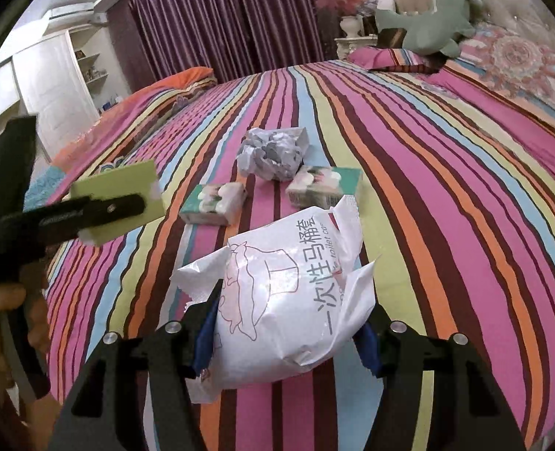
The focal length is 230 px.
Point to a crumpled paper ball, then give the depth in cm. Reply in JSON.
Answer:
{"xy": [270, 154], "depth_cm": 23.6}

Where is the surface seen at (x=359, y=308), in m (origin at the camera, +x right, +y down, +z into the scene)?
(0.030, 0.031, 0.076)

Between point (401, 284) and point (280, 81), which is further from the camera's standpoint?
point (280, 81)

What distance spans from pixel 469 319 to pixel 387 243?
0.10 meters

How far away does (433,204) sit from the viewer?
0.19 m

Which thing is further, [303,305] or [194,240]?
[194,240]

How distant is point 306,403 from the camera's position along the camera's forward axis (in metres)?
0.11

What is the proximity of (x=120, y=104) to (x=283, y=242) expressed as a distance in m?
0.99

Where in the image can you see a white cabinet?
(47,86)

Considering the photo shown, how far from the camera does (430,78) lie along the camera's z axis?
0.51 m

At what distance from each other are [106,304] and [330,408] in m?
0.27

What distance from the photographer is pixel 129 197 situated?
0.529ft

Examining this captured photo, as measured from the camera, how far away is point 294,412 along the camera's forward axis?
0.359 feet

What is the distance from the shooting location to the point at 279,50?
1.93m

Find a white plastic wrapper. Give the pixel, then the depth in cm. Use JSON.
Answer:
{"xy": [290, 299], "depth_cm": 7.7}

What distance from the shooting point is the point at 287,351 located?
0.07 m

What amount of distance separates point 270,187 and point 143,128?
678 mm

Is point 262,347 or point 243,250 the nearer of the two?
point 262,347

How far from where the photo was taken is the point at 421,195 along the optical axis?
20.3cm

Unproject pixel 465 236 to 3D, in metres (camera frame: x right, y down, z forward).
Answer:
(0.175, 0.010, 0.156)
